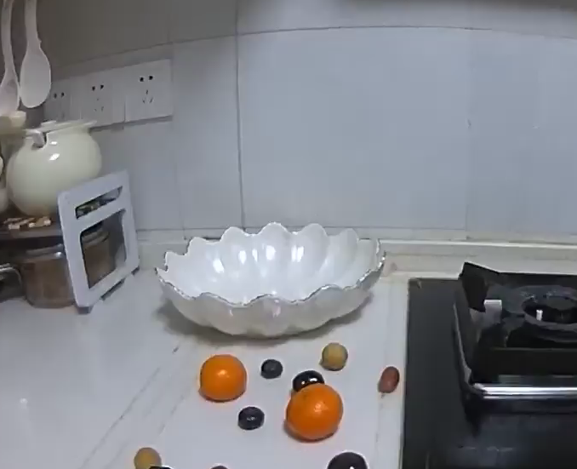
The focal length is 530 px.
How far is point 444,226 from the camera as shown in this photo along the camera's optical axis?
2.479 ft

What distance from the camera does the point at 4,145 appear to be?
72.9cm

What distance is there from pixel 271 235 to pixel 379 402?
381 mm

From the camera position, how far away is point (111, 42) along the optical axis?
796 mm

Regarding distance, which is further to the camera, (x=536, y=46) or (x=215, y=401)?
(x=536, y=46)

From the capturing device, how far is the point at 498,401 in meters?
0.42

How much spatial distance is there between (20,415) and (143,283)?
35.5cm

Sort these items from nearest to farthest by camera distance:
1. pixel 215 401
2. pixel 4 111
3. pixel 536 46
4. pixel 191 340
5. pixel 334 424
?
pixel 334 424 < pixel 215 401 < pixel 191 340 < pixel 536 46 < pixel 4 111

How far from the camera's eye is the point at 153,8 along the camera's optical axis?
76.7cm

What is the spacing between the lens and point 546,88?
2.178 feet

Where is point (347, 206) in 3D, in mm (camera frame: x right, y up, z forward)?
(87, 42, 782)

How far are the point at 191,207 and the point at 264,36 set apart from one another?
0.948 ft

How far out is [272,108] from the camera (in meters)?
0.77

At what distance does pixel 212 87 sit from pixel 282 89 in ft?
0.36

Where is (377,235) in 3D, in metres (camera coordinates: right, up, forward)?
(0.133, -0.001, 0.784)

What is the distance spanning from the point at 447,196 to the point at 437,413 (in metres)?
0.41

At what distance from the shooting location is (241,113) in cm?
78.1

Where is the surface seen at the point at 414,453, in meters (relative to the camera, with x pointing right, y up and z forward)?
(0.091, -0.164, 0.363)

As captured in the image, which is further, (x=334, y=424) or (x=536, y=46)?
(x=536, y=46)

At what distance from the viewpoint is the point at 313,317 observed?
55.1cm

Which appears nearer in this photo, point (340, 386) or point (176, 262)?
point (340, 386)

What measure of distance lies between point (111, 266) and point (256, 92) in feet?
1.13

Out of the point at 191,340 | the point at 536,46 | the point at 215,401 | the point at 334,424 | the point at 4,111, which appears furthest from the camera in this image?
the point at 4,111
